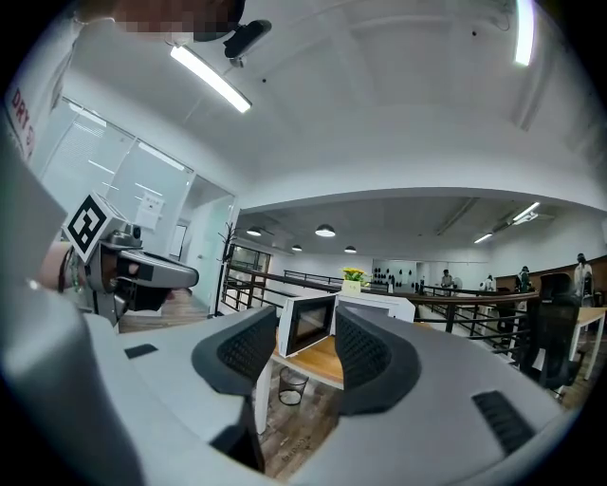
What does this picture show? It shows a wide-angle view from a gripper facing a white microwave on a table in a bright, white-walled indoor space.
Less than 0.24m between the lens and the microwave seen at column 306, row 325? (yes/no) no
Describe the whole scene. A gripper with two dark, textured fingertips points towards a white microwave on a wooden-topped table, with yellow flowers in a pot behind it. To the left, another gripper carrying a black and white square marker is in front of glass partitions. The room has white walls, a dark wood-like floor, bright strip lights and dark railings, with a few people in the background.
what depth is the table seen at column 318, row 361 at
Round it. 0.5m
